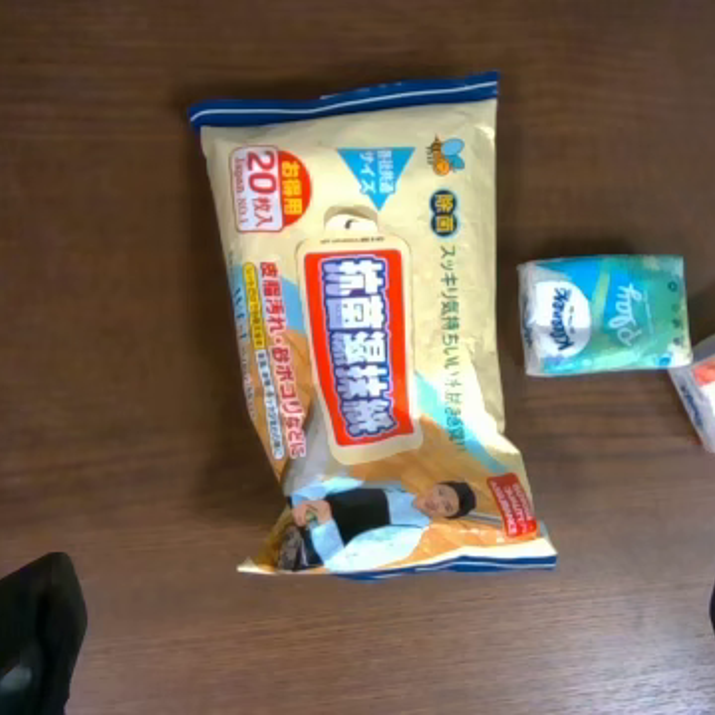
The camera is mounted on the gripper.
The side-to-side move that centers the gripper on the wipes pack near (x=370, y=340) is 0.013 m left.
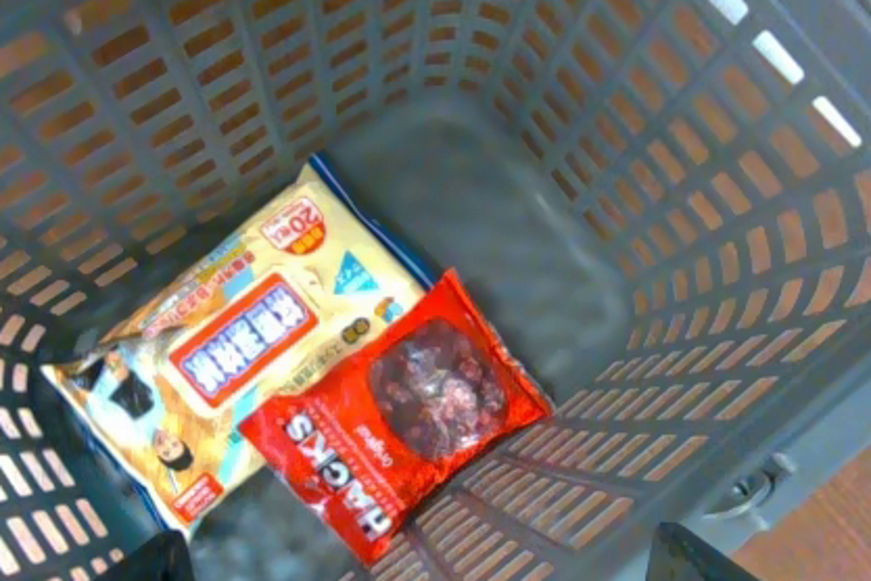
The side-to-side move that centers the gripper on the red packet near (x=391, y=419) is 0.019 m left.
